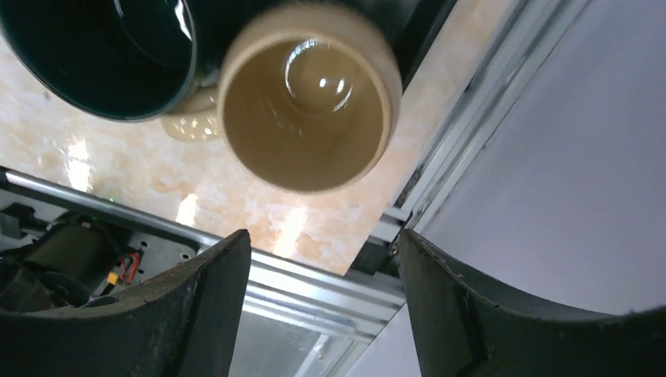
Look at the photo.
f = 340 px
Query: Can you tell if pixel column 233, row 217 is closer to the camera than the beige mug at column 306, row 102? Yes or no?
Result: no
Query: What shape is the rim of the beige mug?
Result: The rim of the beige mug is round.
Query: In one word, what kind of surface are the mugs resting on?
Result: Table
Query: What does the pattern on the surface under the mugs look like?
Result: It has a mottled, marble-like pattern in cream and peach tones.
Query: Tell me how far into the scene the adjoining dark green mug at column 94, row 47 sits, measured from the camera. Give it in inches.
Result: 7.8 inches
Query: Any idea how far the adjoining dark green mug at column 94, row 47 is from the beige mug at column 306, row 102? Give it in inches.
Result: 5.1 inches
